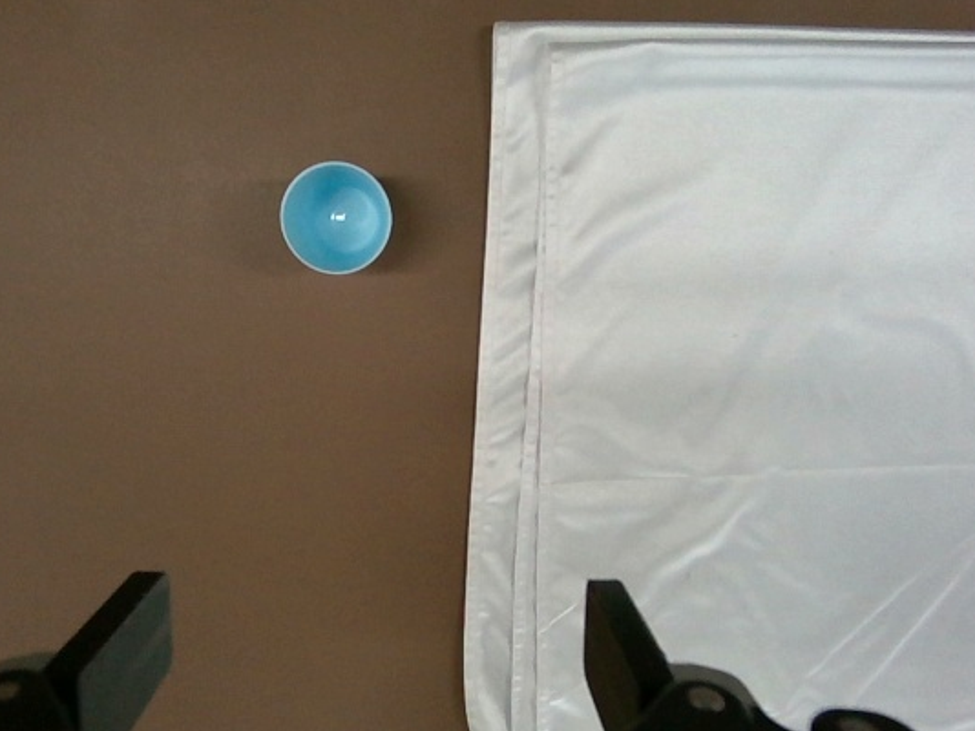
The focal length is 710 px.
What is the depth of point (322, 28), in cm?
54.8
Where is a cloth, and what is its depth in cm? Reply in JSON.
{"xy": [740, 417], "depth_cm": 59.6}
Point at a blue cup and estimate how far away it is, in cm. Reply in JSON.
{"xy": [335, 207], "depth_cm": 56.7}
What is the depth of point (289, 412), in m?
0.592
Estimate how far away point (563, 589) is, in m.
0.617
